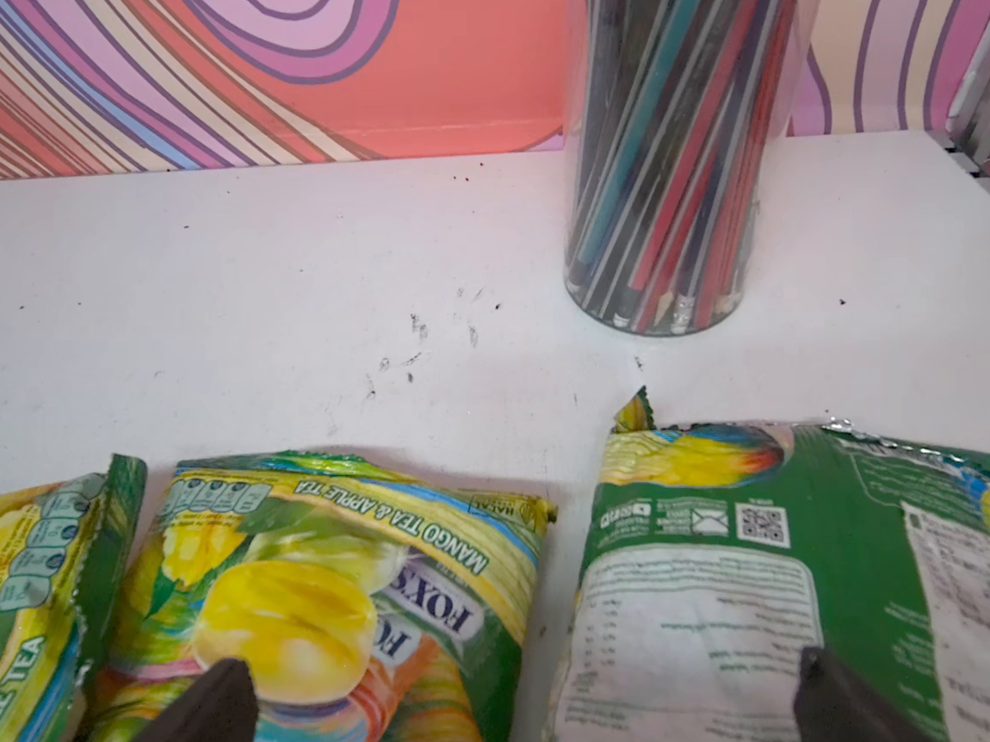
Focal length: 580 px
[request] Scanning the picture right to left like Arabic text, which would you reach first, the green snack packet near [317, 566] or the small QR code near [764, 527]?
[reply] the small QR code
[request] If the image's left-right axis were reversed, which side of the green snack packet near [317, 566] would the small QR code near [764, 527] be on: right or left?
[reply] left
